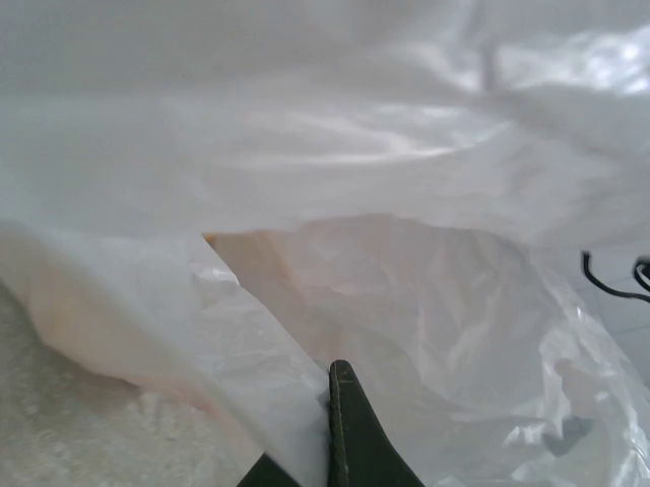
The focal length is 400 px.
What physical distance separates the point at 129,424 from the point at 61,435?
0.128ft

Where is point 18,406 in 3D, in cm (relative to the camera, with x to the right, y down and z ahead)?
(-15.6, 8.2, 20.1)

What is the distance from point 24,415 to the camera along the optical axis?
0.202m

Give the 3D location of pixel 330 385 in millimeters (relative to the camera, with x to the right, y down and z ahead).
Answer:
(1, 28, 80)

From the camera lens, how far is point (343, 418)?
66mm

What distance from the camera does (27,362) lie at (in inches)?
8.27

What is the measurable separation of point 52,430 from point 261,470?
0.713 feet

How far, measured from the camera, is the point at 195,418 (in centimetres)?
28.3

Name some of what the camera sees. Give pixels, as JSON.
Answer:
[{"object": "film", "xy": [254, 345]}]

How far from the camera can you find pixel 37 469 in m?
0.199

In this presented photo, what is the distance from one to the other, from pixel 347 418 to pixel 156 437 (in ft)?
0.783

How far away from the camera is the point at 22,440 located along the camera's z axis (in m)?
0.198

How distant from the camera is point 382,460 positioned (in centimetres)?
5.5

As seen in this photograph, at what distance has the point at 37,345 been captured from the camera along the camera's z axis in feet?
0.709

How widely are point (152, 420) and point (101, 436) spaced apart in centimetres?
3.4
